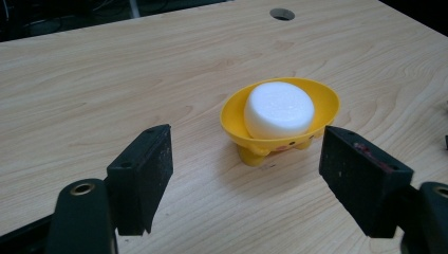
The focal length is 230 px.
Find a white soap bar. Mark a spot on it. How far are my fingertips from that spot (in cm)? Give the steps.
Where the fingertips would meet: pixel (244, 140), depth ≈ 11.2 cm
White soap bar: pixel (279, 109), depth ≈ 21.0 cm
Forward = object depth - fingertip depth = 21.0 - 11.2 = 9.8 cm
Right of the fingertips ≈ 4.1 cm
Down from the fingertips ≈ -2.2 cm
Straight-line distance = √(forward² + right² + down²) = √(9.8² + 4.1² + (-2.2)²) = 10.8 cm
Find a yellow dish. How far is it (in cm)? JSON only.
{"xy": [256, 148], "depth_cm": 20.7}
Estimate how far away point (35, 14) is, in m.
1.47
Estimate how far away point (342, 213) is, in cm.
21.9
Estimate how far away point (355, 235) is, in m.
0.21
